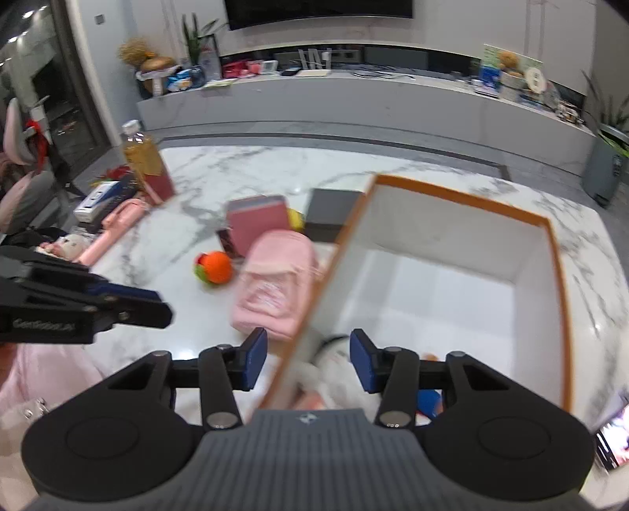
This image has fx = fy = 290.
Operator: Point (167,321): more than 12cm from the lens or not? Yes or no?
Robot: yes
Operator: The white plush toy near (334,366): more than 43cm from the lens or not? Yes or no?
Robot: no
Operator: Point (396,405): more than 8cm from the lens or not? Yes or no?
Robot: no
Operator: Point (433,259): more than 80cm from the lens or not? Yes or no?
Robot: no
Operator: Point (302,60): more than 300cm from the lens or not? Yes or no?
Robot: no
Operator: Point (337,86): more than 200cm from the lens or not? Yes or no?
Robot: no
